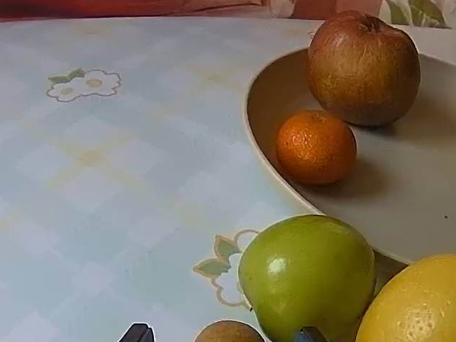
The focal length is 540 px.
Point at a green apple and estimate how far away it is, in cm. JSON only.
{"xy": [305, 270], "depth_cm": 16.9}
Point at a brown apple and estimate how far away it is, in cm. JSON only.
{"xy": [361, 61], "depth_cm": 26.4}
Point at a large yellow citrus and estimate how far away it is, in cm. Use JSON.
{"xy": [448, 315], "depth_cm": 14.7}
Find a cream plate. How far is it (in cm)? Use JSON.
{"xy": [420, 193], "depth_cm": 25.9}
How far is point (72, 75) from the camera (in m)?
0.32
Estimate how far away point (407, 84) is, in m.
0.27
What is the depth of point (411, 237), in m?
0.23
